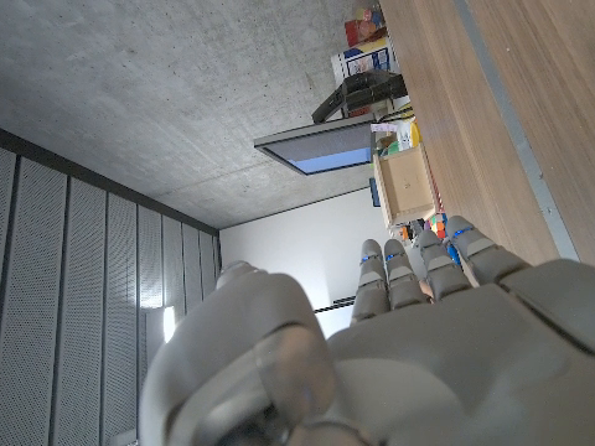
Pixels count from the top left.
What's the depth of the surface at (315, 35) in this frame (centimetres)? 111 cm, roughly.
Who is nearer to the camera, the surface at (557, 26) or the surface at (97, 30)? The surface at (557, 26) is nearer the lens.
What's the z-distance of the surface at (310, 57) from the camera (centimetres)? It's roughly 119 cm from the lens.
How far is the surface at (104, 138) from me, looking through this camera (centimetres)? Somewhere near 149 cm.
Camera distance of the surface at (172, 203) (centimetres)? Around 218 cm.
